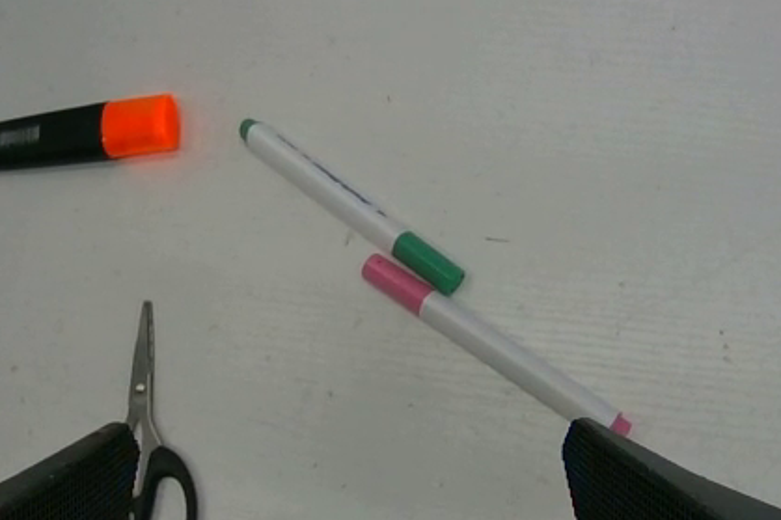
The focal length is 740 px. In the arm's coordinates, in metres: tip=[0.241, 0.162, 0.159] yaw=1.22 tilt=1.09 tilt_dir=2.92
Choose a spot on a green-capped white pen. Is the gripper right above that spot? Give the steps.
Green-capped white pen: at (351, 205)
Going straight down, the gripper lands at: (447, 453)
Error right in the image ≈ -0.037 m
Error up in the image ≈ 0.105 m
Image right, in the arm's axes = (cos(yaw), sin(yaw)) = (cos(1.22), sin(1.22)) = (0.344, 0.939)
Image up, in the arm's axes = (-sin(yaw), cos(yaw)) = (-0.939, 0.344)
Move = error right × image right + error up × image up = -0.037 × (0.344, 0.939) + 0.105 × (-0.939, 0.344) = (-0.111, 0.001) m
Target = tip + move = (0.241, 0.162) + (-0.111, 0.001) = (0.130, 0.163) m
Distance to move = √((-0.111)² + 0.001²) = 0.111 m
Lined up (within 0.02 m)? 0.111 ≥ 0.02, so no
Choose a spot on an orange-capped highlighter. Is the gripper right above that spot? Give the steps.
Orange-capped highlighter: at (82, 133)
Going straight down, the gripper lands at: (447, 453)
Error right in the image ≈ -0.163 m
Error up in the image ≈ 0.148 m
Image right, in the arm's axes = (cos(yaw), sin(yaw)) = (cos(1.22), sin(1.22)) = (0.344, 0.939)
Image up, in the arm's axes = (-sin(yaw), cos(yaw)) = (-0.939, 0.344)
Move = error right × image right + error up × image up = -0.163 × (0.344, 0.939) + 0.148 × (-0.939, 0.344) = (-0.195, -0.102) m
Target = tip + move = (0.241, 0.162) + (-0.195, -0.102) = (0.046, 0.060) m
Distance to move = √((-0.195)² + (-0.102)²) = 0.220 m
Lined up (within 0.02 m)? 0.220 ≥ 0.02, so no
